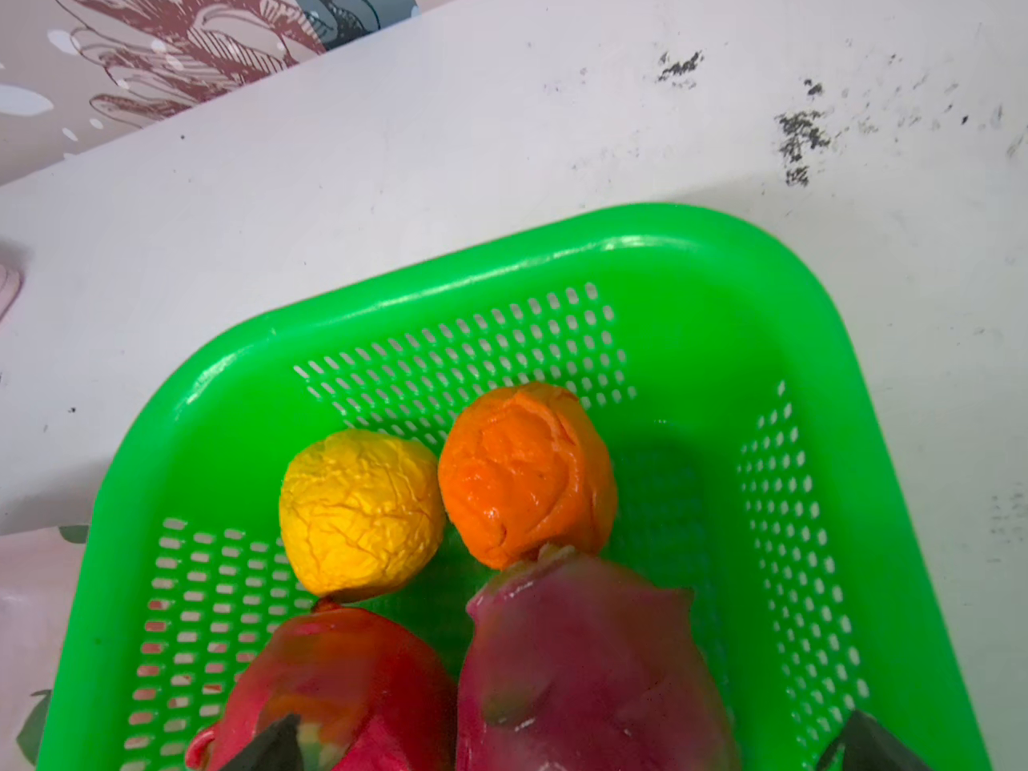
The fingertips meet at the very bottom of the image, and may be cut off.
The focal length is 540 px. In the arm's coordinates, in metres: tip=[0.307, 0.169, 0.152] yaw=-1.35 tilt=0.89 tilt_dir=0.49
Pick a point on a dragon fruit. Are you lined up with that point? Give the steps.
Dragon fruit: pixel (600, 763)
Going straight down, the gripper lands at: (621, 722)
Offset right in the image ≈ -0.005 m
Offset up in the image ≈ -0.008 m
Image right, in the arm's axes = (cos(yaw), sin(yaw)) = (cos(-1.35), sin(-1.35)) = (0.219, -0.976)
Image up, in the arm's axes = (-sin(yaw), cos(yaw)) = (0.976, 0.219)
Move = offset right · image right + offset up · image up = -0.005 · (0.219, -0.976) + (-0.008) · (0.976, 0.219) = (-0.009, 0.003) m
Goal = tip + move = (0.307, 0.169) + (-0.009, 0.003) = (0.298, 0.172) m
Length of the move = √((-0.009)² + 0.003²) = 0.009 m
Lined up (within 0.02 m)? 0.009 < 0.02, so yes
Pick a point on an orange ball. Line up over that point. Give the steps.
Orange ball: pixel (524, 470)
Going straight down, the gripper lands at: (621, 722)
Offset right in the image ≈ -0.039 m
Offset up in the image ≈ 0.072 m
Image right, in the arm's axes = (cos(yaw), sin(yaw)) = (cos(-1.35), sin(-1.35)) = (0.219, -0.976)
Image up, in the arm's axes = (-sin(yaw), cos(yaw)) = (0.976, 0.219)
Move = offset right · image right + offset up · image up = -0.039 · (0.219, -0.976) + 0.072 · (0.976, 0.219) = (0.062, 0.054) m
Goal = tip + move = (0.307, 0.169) + (0.062, 0.054) = (0.369, 0.223) m
Length of the move = √(0.062² + 0.054²) = 0.082 m
Already lined up (within 0.02 m)? 0.082 ≥ 0.02, so no
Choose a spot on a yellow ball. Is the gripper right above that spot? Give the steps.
Yellow ball: pixel (359, 510)
Going straight down, the gripper lands at: (621, 722)
Offset right in the image ≈ -0.108 m
Offset up in the image ≈ 0.065 m
Image right, in the arm's axes = (cos(yaw), sin(yaw)) = (cos(-1.35), sin(-1.35)) = (0.219, -0.976)
Image up, in the arm's axes = (-sin(yaw), cos(yaw)) = (0.976, 0.219)
Move = offset right · image right + offset up · image up = -0.108 · (0.219, -0.976) + 0.065 · (0.976, 0.219) = (0.040, 0.120) m
Goal = tip + move = (0.307, 0.169) + (0.040, 0.120) = (0.347, 0.289) m
Length of the move = √(0.040² + 0.120²) = 0.126 m
Lined up (within 0.02 m)? 0.126 ≥ 0.02, so no
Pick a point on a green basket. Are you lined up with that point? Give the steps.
Green basket: pixel (652, 307)
Going straight down, the gripper lands at: (621, 722)
Offset right in the image ≈ 0.010 m
Offset up in the image ≈ 0.126 m
Image right, in the arm's axes = (cos(yaw), sin(yaw)) = (cos(-1.35), sin(-1.35)) = (0.219, -0.976)
Image up, in the arm's axes = (-sin(yaw), cos(yaw)) = (0.976, 0.219)
Move = offset right · image right + offset up · image up = 0.010 · (0.219, -0.976) + 0.126 · (0.976, 0.219) = (0.125, 0.018) m
Goal = tip + move = (0.307, 0.169) + (0.125, 0.018) = (0.432, 0.187) m
Length of the move = √(0.125² + 0.018²) = 0.126 m
Lined up (within 0.02 m)? 0.126 ≥ 0.02, so no
